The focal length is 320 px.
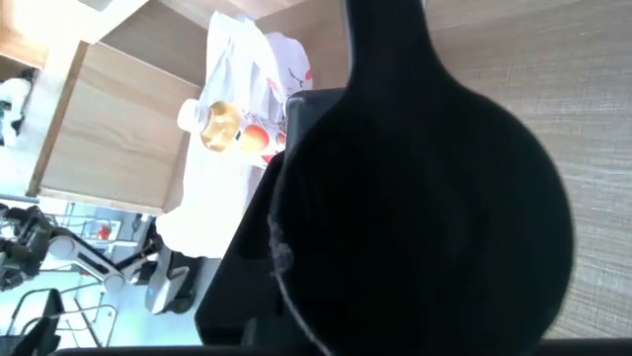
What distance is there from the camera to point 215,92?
0.532 m

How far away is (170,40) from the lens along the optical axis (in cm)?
73.1

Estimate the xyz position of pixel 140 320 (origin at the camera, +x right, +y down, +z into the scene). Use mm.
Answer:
(-1179, 980, 2166)

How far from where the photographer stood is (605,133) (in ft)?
0.825

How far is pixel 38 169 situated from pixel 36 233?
1154mm

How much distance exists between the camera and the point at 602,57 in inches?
10.54

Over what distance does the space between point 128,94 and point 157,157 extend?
154 mm

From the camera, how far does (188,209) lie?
19.22 inches

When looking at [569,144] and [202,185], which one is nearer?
[569,144]

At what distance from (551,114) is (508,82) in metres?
0.053

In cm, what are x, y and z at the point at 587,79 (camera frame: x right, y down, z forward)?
(22.8, -8.0, 27.0)

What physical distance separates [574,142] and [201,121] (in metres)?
0.369

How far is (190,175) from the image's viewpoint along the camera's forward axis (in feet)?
1.664

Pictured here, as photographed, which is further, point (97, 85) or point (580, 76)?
point (97, 85)

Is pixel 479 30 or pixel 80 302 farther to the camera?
pixel 80 302

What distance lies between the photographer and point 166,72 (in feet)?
2.430

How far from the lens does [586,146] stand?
0.843 feet
